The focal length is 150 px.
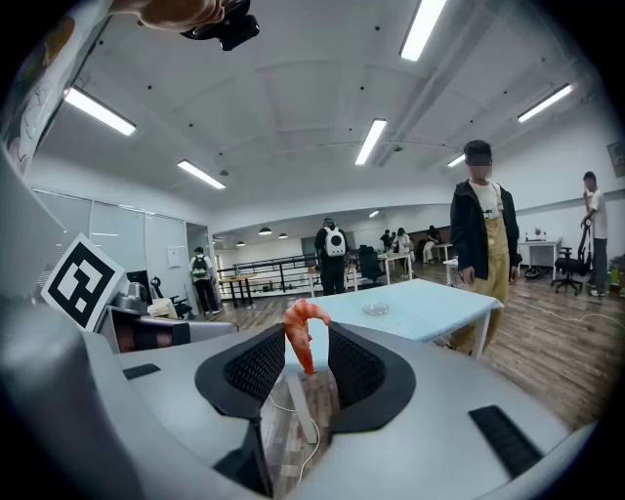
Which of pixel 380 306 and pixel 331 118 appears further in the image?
pixel 331 118

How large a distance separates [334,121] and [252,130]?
152.6 cm

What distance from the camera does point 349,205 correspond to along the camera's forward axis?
3.695 meters

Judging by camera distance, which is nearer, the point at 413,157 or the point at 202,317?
the point at 202,317

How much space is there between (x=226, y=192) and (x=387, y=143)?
4058 mm

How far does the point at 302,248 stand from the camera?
5.043 metres

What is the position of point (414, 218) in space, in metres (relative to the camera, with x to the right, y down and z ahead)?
(3.890, -1.187, 4.808)

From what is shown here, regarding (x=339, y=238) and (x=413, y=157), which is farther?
(x=413, y=157)

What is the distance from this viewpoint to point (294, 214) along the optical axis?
3.692 metres

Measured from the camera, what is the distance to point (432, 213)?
14.351ft

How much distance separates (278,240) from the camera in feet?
16.403

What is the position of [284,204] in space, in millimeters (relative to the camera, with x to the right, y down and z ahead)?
(-669, -1170, 3687)

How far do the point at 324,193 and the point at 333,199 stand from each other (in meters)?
0.275

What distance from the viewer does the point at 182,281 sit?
2455 millimetres

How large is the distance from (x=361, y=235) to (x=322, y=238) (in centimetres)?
355.0

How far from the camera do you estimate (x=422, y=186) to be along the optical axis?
144.12 inches

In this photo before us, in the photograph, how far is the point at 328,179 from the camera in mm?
3668
